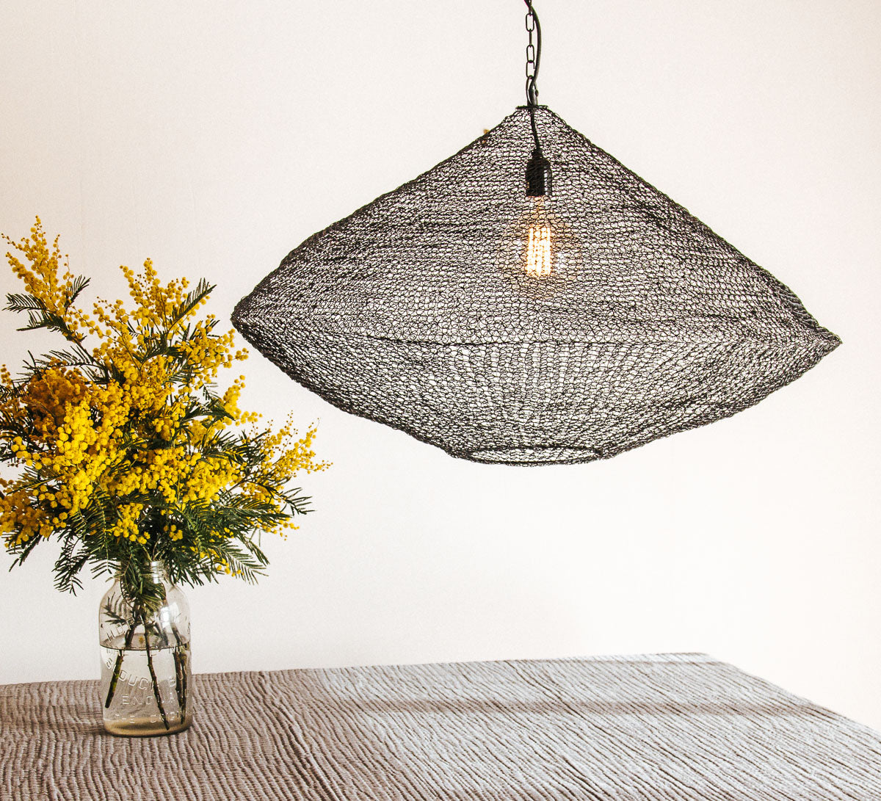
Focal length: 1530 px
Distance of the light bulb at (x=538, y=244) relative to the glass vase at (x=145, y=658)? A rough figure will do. Around 70 centimetres, point to point.
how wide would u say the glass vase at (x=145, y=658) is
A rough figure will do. Looks like 10 centimetres.
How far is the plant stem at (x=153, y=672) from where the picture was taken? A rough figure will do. 181 centimetres.
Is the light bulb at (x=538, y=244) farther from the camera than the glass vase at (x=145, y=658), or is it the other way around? The glass vase is further.
